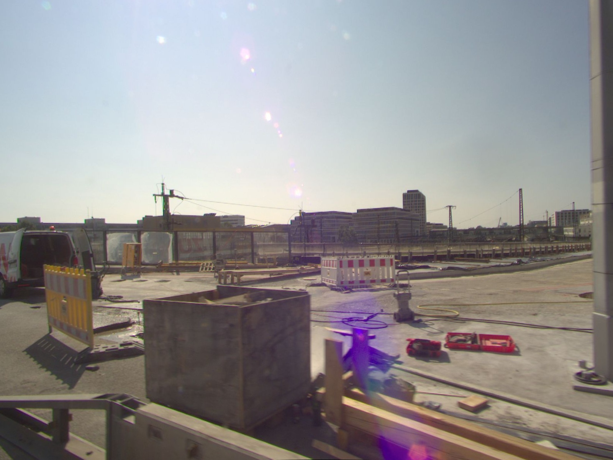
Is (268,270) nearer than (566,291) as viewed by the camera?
No

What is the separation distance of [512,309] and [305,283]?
9328 mm

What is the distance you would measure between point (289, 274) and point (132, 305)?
958 cm

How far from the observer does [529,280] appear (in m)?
15.3

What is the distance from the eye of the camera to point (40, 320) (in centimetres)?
758

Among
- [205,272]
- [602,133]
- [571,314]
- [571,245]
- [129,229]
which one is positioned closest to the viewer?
[602,133]

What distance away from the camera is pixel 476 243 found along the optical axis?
88.9ft

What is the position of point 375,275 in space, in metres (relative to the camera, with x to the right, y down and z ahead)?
(2.81, 1.79, 15.14)

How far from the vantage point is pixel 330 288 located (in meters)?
14.0

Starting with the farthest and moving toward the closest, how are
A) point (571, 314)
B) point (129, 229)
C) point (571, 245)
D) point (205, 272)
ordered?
point (571, 245) > point (129, 229) > point (205, 272) > point (571, 314)

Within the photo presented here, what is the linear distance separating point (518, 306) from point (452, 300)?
1.76 meters

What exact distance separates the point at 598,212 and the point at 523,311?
4.11m

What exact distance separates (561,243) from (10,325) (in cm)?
4695

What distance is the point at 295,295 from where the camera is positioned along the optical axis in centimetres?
1179

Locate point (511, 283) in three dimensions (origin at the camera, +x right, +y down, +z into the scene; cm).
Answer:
(802, 200, 1432)

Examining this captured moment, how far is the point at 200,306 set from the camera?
9421mm

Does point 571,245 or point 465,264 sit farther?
point 571,245

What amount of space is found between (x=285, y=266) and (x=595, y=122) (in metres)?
17.0

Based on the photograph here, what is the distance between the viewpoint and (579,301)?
28.9ft

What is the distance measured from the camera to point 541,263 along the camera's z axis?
2318 cm

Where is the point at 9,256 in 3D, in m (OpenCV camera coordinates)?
(-8.81, 0.76, 11.59)

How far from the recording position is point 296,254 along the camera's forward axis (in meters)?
21.6

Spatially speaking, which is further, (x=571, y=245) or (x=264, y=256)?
(x=571, y=245)
